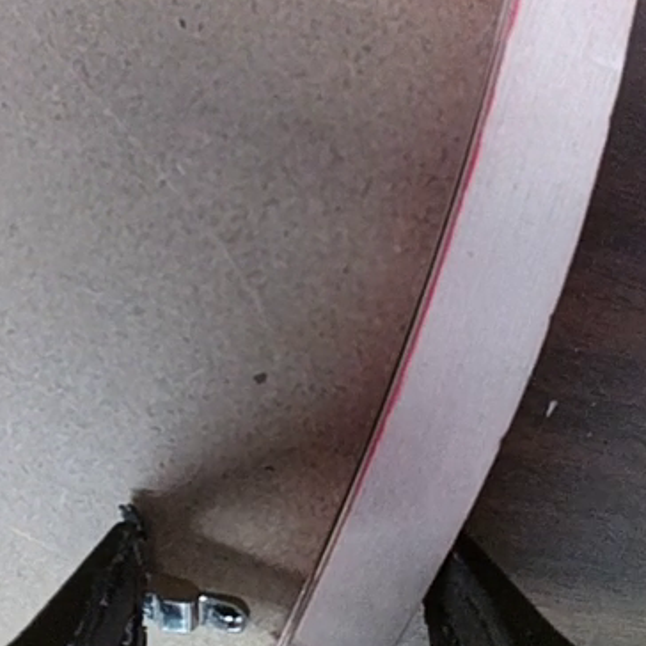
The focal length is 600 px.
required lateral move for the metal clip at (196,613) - left
